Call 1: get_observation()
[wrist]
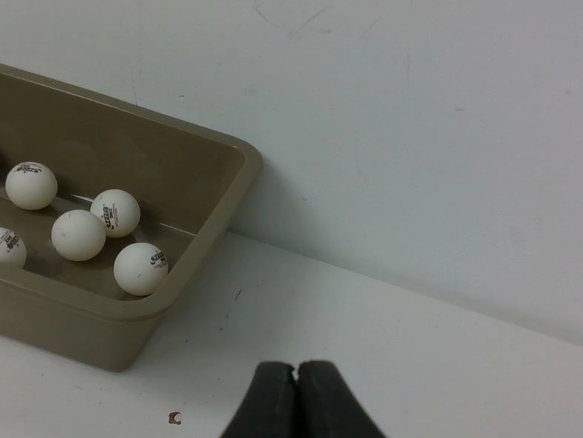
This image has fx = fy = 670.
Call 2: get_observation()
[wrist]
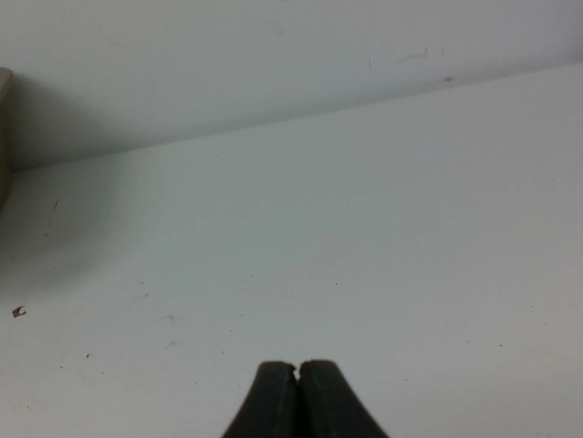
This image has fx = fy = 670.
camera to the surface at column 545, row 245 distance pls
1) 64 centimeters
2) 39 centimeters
2) 39 centimeters
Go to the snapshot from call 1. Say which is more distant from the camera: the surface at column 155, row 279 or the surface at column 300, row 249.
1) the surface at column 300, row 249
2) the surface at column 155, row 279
1) the surface at column 300, row 249
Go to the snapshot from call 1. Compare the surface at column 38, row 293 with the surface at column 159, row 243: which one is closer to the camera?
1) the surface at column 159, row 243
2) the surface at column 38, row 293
2) the surface at column 38, row 293
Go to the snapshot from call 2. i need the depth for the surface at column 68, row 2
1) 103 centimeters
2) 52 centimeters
2) 52 centimeters
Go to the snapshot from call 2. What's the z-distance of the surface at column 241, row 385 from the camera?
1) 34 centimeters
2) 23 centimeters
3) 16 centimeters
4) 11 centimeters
1) 34 centimeters
